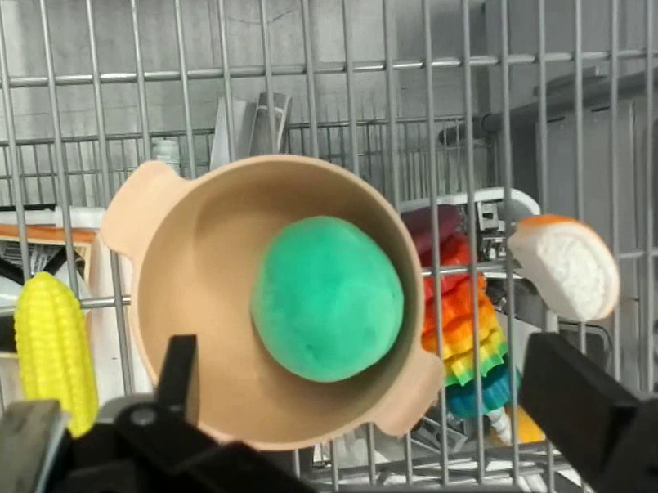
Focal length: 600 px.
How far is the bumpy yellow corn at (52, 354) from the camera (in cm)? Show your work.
True size ≈ 3.0 cm
Endpoints: (19, 360), (88, 349)
Size in pixels = sqrt((88 - 19)^2 + (360 - 349)^2) = 70 px
Depth = focal length * true size / size in pixels = 600 * 3.0 / 70 = 25.7 cm
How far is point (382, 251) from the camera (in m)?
0.257
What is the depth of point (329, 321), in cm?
24.7
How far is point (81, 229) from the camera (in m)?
0.678
